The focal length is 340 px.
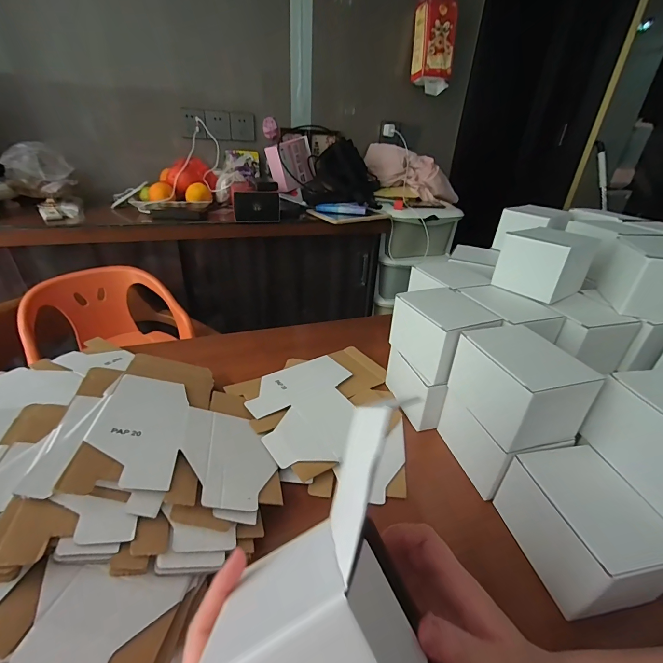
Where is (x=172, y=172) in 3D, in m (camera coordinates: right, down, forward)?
(-0.530, -0.532, 1.135)

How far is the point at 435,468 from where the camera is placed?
0.462 meters

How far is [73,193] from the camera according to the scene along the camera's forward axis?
109.7cm

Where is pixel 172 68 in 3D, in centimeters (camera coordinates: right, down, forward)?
(-58.4, -96.2, 124.3)

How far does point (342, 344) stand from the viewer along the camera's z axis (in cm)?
67.6

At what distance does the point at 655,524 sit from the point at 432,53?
5.015 ft

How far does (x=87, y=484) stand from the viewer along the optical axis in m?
0.287

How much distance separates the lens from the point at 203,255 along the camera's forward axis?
1.115m

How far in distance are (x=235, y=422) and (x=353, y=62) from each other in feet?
4.880

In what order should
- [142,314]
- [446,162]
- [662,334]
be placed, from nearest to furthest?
[662,334] < [142,314] < [446,162]

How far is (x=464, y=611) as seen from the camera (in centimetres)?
23.6

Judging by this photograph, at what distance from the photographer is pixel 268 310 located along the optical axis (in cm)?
126.6

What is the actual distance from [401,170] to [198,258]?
0.844 meters

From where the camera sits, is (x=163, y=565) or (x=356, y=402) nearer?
(x=163, y=565)

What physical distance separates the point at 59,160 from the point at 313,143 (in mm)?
855

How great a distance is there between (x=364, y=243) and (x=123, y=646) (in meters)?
1.227

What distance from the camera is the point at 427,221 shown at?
4.195 feet

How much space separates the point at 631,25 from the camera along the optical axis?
162.6 centimetres

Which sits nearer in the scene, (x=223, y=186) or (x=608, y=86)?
(x=223, y=186)

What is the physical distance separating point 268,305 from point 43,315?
2.091 feet

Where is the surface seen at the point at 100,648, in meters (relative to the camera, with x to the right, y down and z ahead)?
(-0.157, 0.215, 0.230)

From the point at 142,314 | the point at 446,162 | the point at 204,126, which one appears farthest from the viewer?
the point at 446,162

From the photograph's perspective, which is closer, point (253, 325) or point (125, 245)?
point (125, 245)
